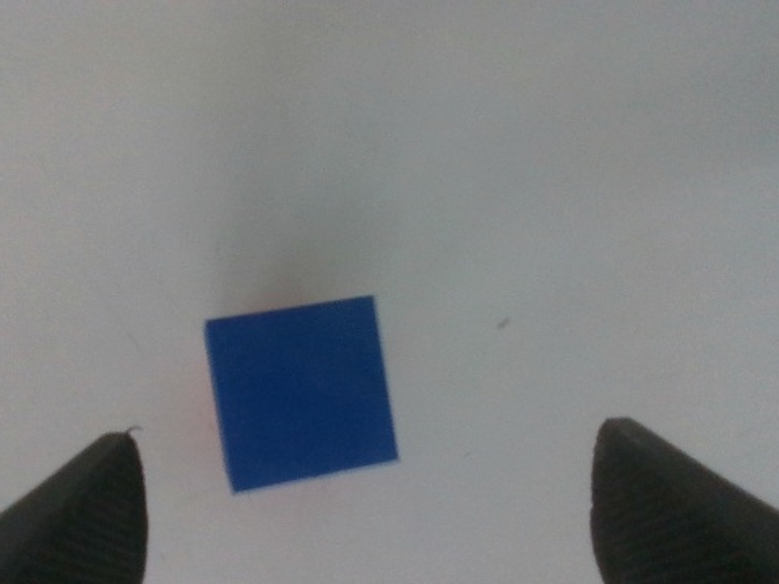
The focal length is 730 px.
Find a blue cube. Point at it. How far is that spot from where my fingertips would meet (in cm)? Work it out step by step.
Where the fingertips would meet: pixel (367, 483), depth ≈ 11.9 cm
Blue cube: pixel (304, 391), depth ≈ 21.2 cm
Forward = object depth - fingertip depth = 21.2 - 11.9 = 9.3 cm
Right of the fingertips ≈ -1.5 cm
Down from the fingertips ≈ -0.2 cm
Distance = √(forward² + right² + down²) = √(9.3² + (-1.5)² + (-0.2)²) = 9.4 cm
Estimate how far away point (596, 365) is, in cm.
37.6
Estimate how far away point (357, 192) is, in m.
0.36
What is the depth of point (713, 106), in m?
0.40
